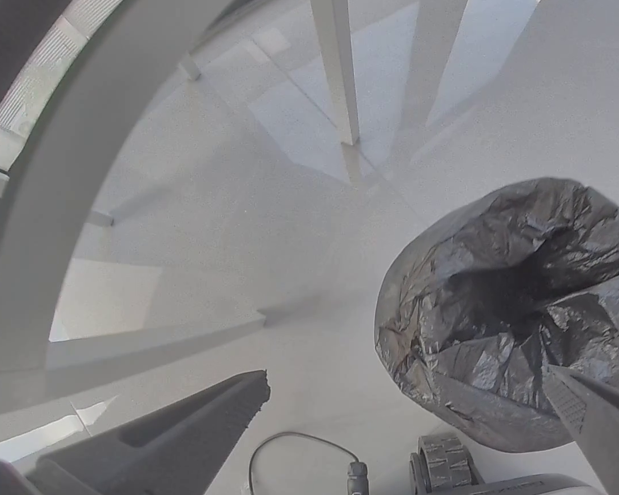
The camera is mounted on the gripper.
[request] Find the depth of pixel (401, 414). [meters] Just the number.
[reply] 0.410
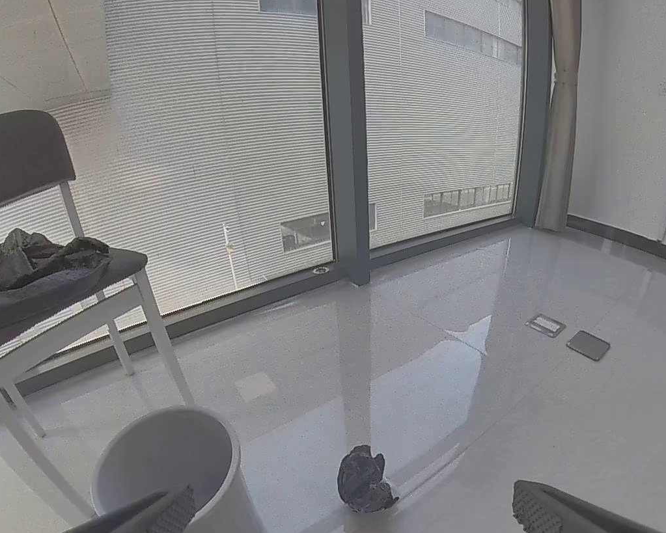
[request] Find the depth of pixel (336, 507). [meters] Just the number.
[reply] 0.531
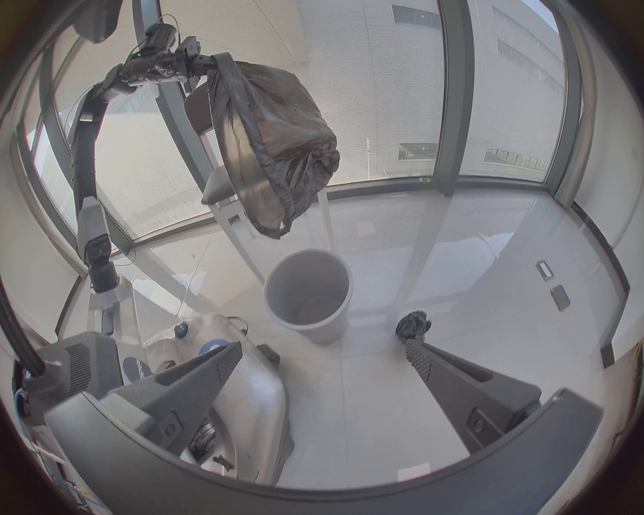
[request] Find the depth of pixel (208, 227). [meters] Just the number.
[reply] 1.131
